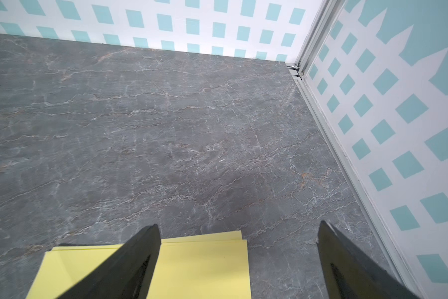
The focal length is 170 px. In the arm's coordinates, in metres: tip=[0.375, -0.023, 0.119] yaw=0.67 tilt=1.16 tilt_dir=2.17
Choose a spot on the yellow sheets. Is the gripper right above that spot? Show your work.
Yellow sheets: pixel (201, 266)
Where the gripper would land: (219, 264)
Error right in the picture ≈ -0.018 m
Error up in the picture ≈ -0.002 m
Picture right, in the arm's axes = (cos(yaw), sin(yaw)) = (cos(0.67), sin(0.67)) = (0.784, 0.621)
Picture up, in the arm's axes = (-sin(yaw), cos(yaw)) = (-0.621, 0.784)
Move = error right × picture right + error up × picture up = -0.018 × (0.784, 0.621) + (-0.002) × (-0.621, 0.784) = (-0.013, -0.013) m
Target = tip + move = (0.375, -0.023) + (-0.013, -0.013) = (0.362, -0.036) m
Length of the move = √((-0.013)² + (-0.013)²) = 0.018 m
Lined up (within 0.02 m)? 0.018 < 0.02, so yes
